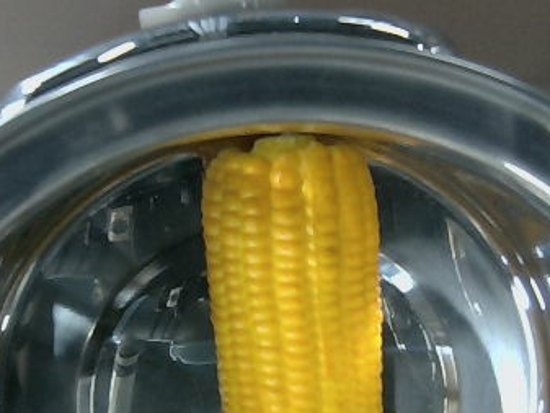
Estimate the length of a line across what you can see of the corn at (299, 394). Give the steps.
Actual size ≈ 4.6 cm
Endpoints: (222, 400), (380, 389)
Apparent size = √((380 - 222)² + (400 - 389)²) = 158 px
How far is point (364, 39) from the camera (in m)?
0.160
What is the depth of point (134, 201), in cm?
22.8
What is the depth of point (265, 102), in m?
0.162
